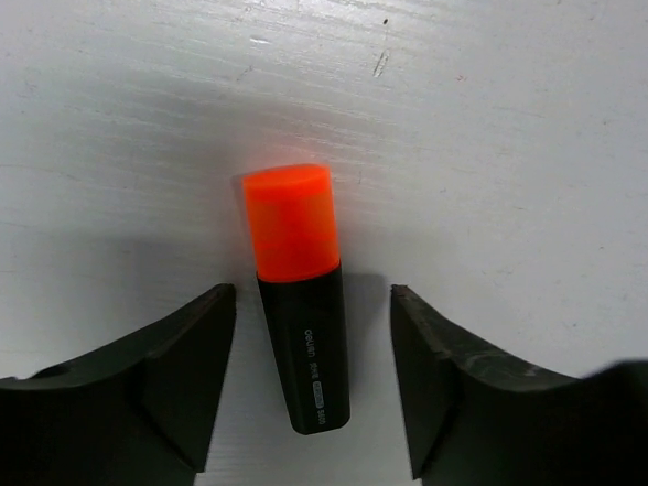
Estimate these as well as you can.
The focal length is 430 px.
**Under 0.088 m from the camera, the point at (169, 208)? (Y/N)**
N

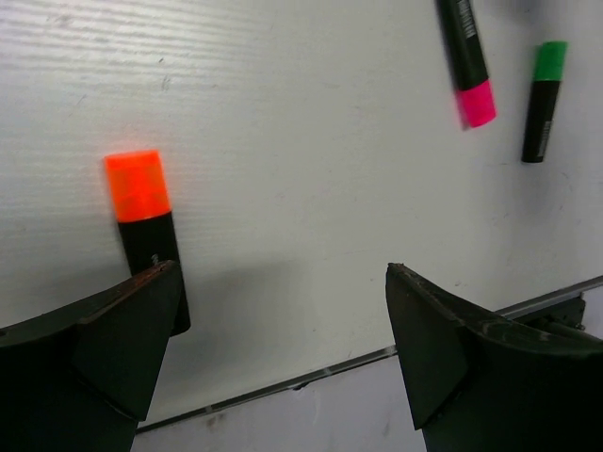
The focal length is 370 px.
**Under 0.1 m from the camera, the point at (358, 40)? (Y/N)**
N

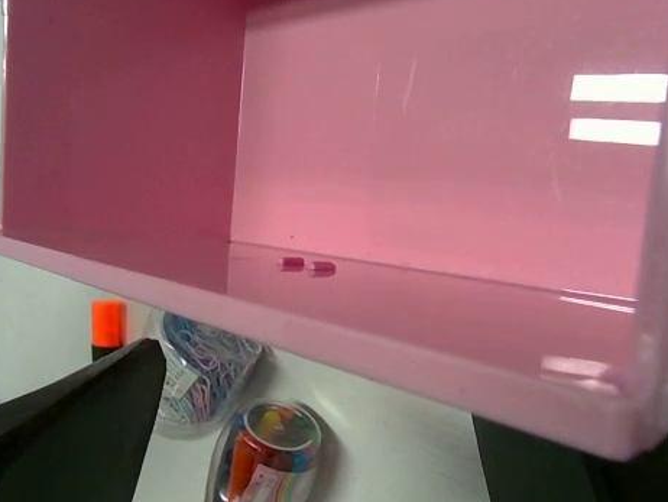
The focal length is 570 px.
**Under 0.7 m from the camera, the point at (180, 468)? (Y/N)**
Y

